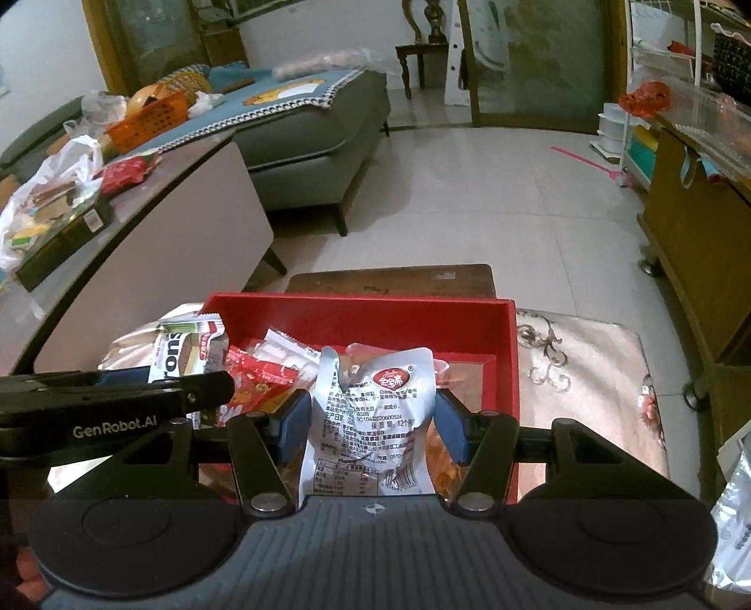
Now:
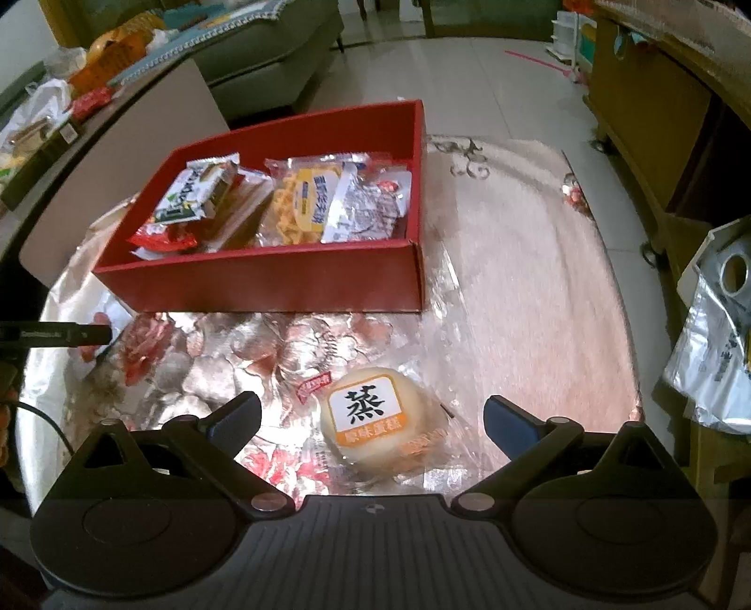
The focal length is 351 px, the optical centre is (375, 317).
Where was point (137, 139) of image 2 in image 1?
[169, 237]
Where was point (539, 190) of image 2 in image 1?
[616, 405]
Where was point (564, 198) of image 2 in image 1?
[640, 415]
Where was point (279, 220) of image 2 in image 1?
hidden
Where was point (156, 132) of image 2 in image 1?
[191, 229]
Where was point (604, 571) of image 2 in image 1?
on the gripper
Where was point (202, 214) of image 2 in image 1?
hidden
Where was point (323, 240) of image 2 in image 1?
hidden
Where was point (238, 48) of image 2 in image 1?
[285, 134]
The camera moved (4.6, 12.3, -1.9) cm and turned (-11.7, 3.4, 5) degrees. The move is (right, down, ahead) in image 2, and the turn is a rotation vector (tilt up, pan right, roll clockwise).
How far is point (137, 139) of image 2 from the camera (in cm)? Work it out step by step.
In image 1: (169, 237)
Lens distortion: too large to triangulate
Depth by eye ≈ 46.1 cm
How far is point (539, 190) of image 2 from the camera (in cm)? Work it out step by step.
In image 1: (616, 405)
Lens distortion: too large to triangulate
Depth by eye ≈ 28.0 cm
